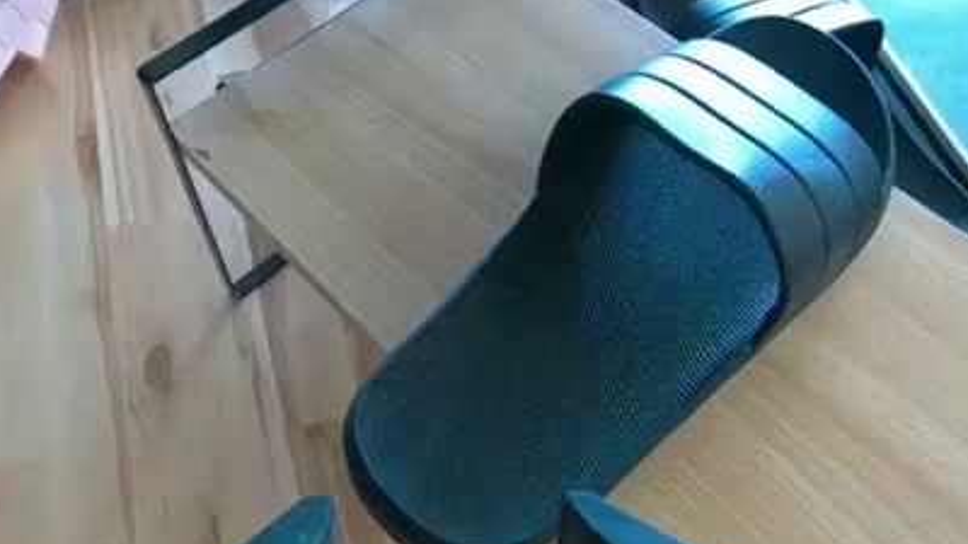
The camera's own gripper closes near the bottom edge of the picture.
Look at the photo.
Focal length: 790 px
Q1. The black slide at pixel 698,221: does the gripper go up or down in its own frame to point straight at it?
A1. up

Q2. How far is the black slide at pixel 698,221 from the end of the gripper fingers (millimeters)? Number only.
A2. 173

